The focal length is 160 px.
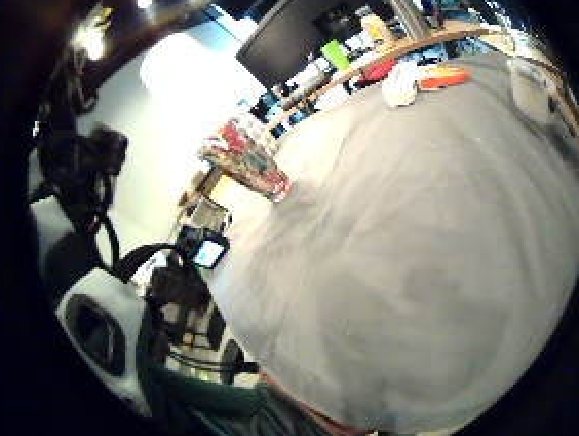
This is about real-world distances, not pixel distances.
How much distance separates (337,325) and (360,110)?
46.6 cm

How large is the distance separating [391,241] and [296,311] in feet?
0.512

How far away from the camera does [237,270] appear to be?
326 millimetres

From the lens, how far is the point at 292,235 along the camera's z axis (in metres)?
0.279

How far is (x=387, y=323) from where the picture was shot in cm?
13.0

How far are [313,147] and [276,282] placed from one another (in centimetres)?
32.6

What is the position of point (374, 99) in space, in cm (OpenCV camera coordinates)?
(22.6, -31.3, 31.4)

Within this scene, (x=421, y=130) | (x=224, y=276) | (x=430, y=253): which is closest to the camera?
(x=430, y=253)

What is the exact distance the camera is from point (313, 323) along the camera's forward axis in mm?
184

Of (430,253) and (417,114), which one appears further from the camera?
(417,114)

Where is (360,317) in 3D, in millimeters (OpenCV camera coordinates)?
(76, 114, 152)

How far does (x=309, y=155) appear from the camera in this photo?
0.370 m

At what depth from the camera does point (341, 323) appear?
162 mm

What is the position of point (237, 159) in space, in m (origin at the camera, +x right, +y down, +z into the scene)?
(-0.088, -0.094, 0.244)

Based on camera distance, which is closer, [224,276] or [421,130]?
[421,130]

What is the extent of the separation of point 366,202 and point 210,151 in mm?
253

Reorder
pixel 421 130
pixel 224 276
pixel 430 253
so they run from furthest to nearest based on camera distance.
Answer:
pixel 224 276, pixel 421 130, pixel 430 253

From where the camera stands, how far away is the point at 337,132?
0.346m

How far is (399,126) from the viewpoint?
0.228m

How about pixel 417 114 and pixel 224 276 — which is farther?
pixel 224 276

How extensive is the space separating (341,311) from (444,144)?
0.911 feet

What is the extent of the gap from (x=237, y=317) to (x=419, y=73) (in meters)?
0.638

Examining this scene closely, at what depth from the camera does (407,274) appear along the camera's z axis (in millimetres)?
139
